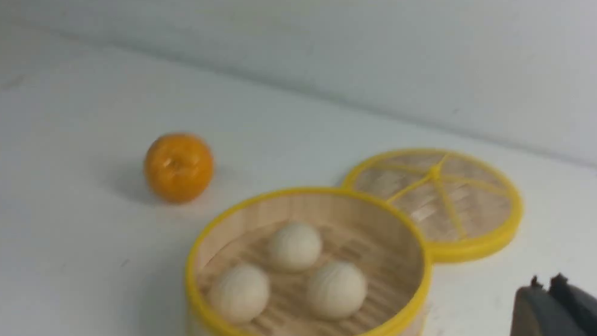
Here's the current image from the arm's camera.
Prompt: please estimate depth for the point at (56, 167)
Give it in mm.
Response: I'd say 792 mm.

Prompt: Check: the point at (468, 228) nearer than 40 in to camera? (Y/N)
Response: Y

